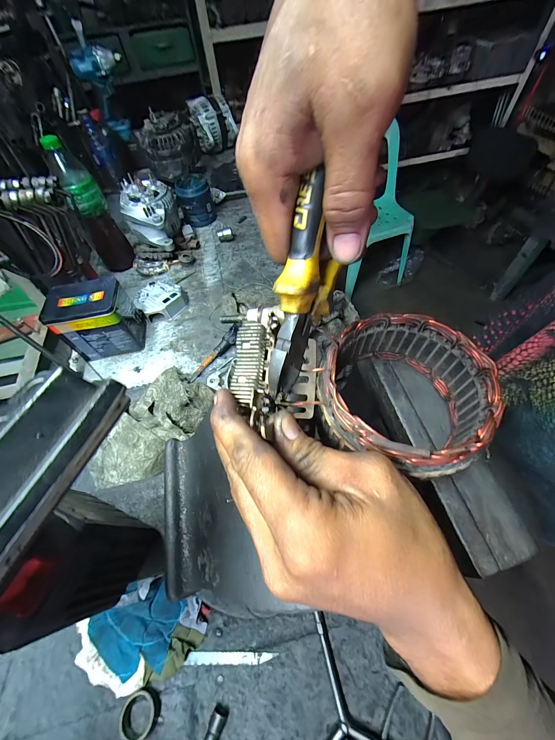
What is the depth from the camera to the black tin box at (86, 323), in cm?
55.5
